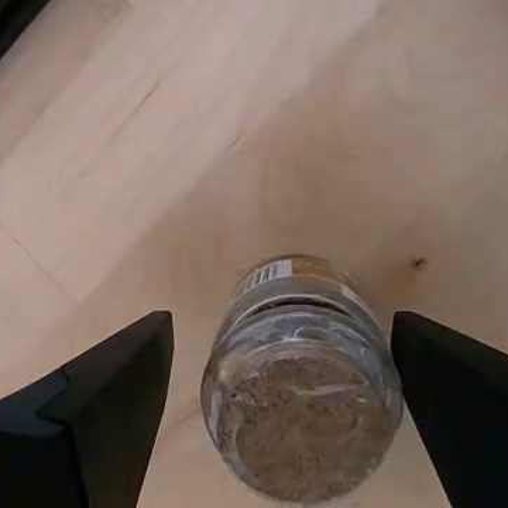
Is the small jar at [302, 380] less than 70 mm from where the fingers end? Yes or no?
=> Yes.
